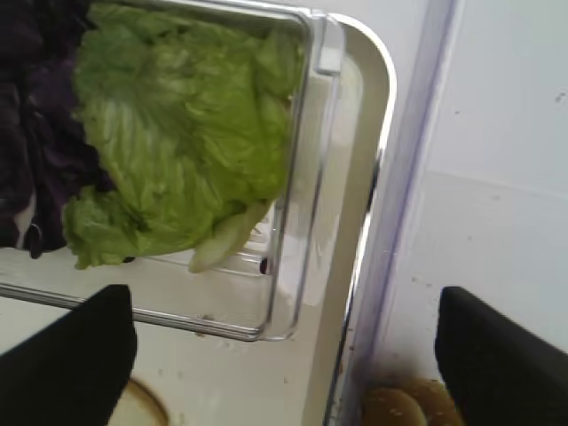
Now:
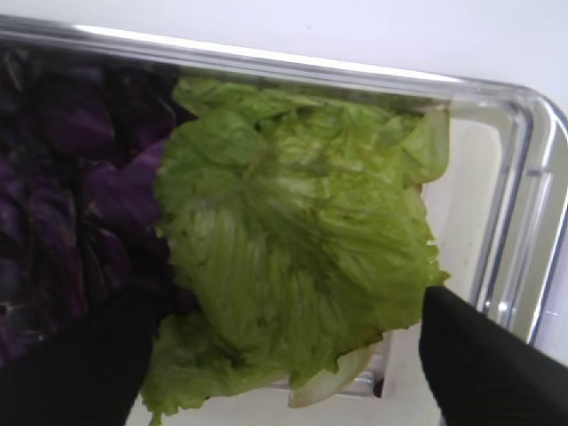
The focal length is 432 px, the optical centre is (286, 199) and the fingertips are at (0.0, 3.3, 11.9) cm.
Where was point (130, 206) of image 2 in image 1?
[60, 99]
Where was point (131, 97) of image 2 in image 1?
[56, 15]
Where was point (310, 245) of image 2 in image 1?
[186, 133]
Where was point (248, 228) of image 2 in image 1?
[144, 119]
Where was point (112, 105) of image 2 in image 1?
[46, 23]
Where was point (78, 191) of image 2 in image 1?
[22, 86]
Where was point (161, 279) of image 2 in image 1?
[84, 158]
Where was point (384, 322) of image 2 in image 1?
[246, 196]
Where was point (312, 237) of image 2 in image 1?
[186, 125]
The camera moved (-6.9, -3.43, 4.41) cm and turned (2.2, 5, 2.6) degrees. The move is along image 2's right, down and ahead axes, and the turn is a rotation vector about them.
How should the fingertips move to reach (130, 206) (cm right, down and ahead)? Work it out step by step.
Match in image 1: (60, 99)
Lens distortion: small
With the camera's turn undone = (60, 99) rotated by (-2.2, -5, -2.6) degrees = (7, 123)
Shift in x = 7 - 130 = -123 px
Pixels from centre = 7 - 286 = -279 px
Depth = (focal length * move right - pixels from centre * move ahead) / shift = (432 * (-6.9) - (-279) * 4.41) / (-123) = (-2980.8 - (-1230.39)) / (-123) = -1750.41 / (-123) = 14.2 cm
Right of the camera = (x - centre x) * depth / focal length = (130 - 286) * 14.2 / 432 = -5.1 cm
Down from the camera = (y - centre y) * depth / focal length = (206 - 199) * 14.2 / 432 = 0.2 cm
From the fingertips = (right, down, depth) - fingertips = (-5.1, 0.2, 14.2) - (0.0, 3.3, 11.9) = (-5.1, -3.1, 2.3) cm
Is that point where the fingertips would close? no
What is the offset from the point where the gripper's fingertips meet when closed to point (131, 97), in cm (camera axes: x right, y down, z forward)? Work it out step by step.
Match in image 1: (56, 15)
Lens distortion: small
With the camera's turn undone = (56, 15) rotated by (-2.2, -5, -2.6) degrees = (1, 37)
Shift in x = 1 - 131 = -130 px
Pixels from centre = 1 - 286 = -285 px
Depth = (focal length * move right - pixels from centre * move ahead) / shift = (432 * (-6.9) - (-285) * 4.41) / (-130) = (-2980.8 - (-1256.85)) / (-130) = -1723.95 / (-130) = 13.3 cm
Right of the camera = (x - centre x) * depth / focal length = (131 - 286) * 13.3 / 432 = -4.8 cm
Down from the camera = (y - centre y) * depth / focal length = (97 - 199) * 13.3 / 432 = -3.1 cm
From the fingertips = (right, down, depth) - fingertips = (-4.8, -3.1, 13.3) - (0.0, 3.3, 11.9) = (-4.8, -6.4, 1.4) cm
Is that point where the fingertips would close? no
